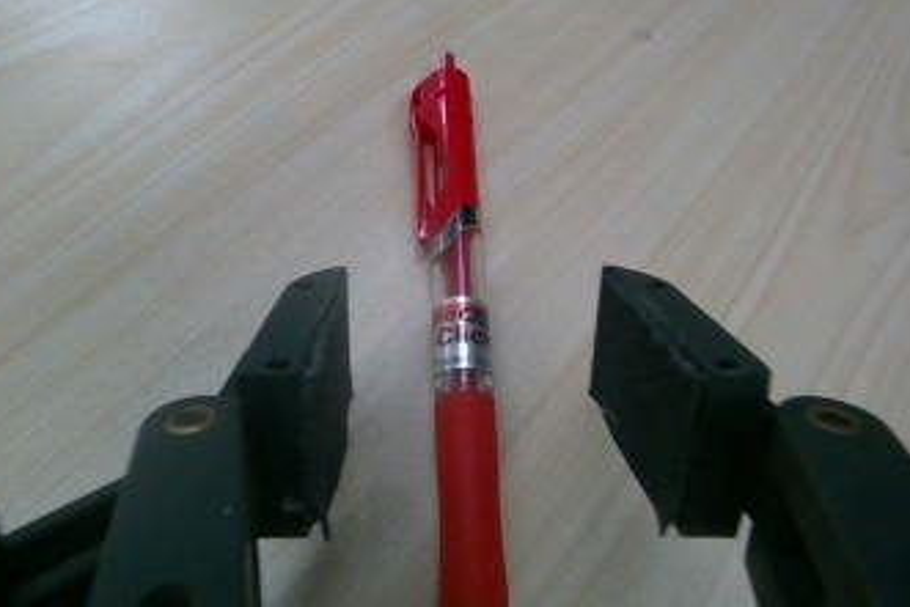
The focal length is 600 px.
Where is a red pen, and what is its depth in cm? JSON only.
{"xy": [474, 580], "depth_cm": 10.2}
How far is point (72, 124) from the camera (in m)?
0.149
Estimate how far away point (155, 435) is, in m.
0.065
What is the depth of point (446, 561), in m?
0.106
